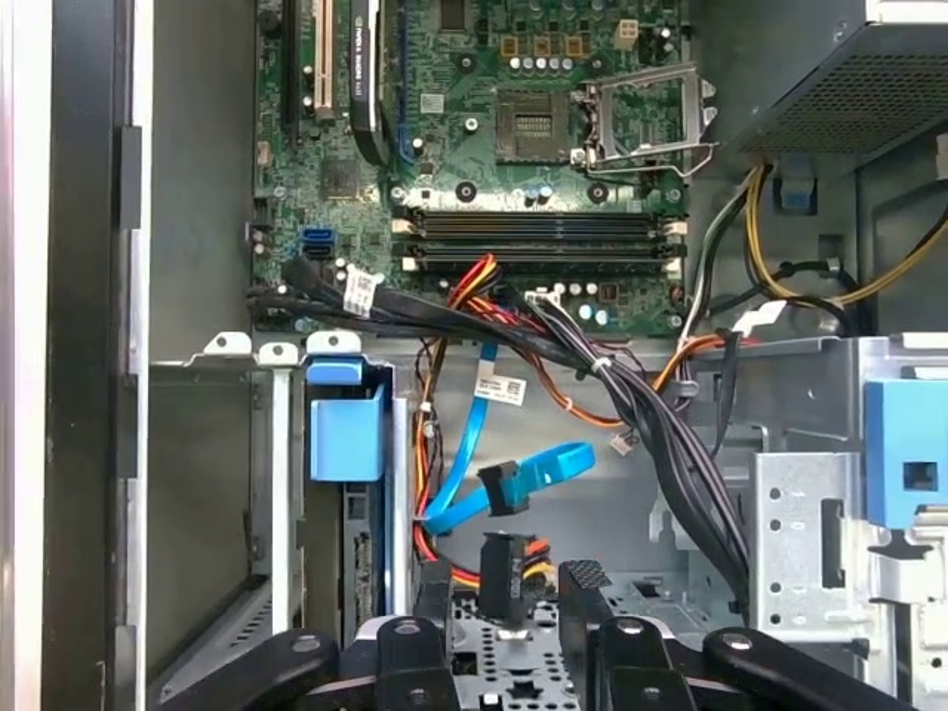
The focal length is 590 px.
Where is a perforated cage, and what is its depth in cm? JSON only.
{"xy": [874, 99], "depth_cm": 24.9}
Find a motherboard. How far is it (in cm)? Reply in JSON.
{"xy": [436, 134], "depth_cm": 33.3}
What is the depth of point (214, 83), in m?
0.274
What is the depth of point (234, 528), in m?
0.309
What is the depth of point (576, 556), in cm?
34.5
